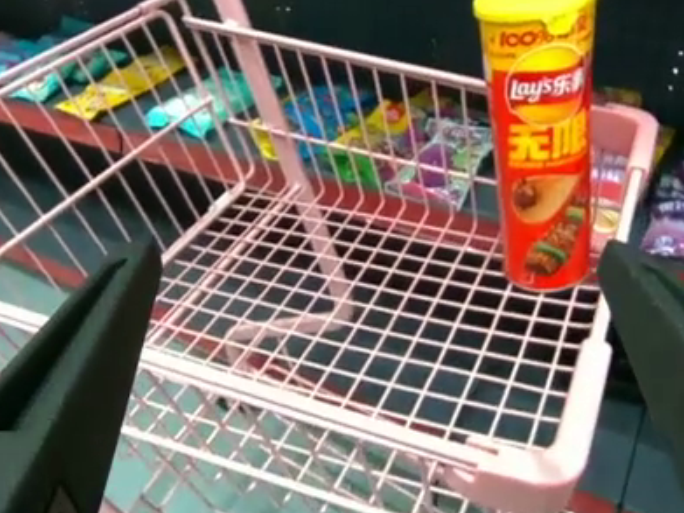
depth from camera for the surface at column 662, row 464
33.2 inches, roughly.

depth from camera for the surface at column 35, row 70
18.7 inches, roughly.

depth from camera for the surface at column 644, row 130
15.4 inches, roughly.

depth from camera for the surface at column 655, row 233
24.0 inches, roughly.

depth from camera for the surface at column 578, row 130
14.2 inches, roughly.

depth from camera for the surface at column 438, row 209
27.3 inches, roughly.

